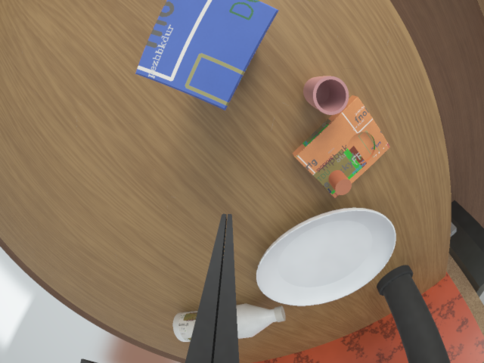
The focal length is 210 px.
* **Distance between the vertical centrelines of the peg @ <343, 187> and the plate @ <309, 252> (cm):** 15.3
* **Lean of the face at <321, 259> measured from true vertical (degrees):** 90
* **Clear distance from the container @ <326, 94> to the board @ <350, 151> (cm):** 1.3
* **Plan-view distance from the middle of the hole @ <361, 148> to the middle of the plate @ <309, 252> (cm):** 18.6
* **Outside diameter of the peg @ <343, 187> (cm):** 1.9
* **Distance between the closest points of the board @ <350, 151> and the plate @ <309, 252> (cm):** 1.5
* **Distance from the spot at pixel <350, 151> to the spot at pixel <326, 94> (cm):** 6.7
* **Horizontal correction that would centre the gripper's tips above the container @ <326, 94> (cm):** 10.8
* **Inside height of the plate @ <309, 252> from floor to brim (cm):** 2.1
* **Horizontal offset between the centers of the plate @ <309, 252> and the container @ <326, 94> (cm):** 24.7
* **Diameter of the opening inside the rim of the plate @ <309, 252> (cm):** 22.4
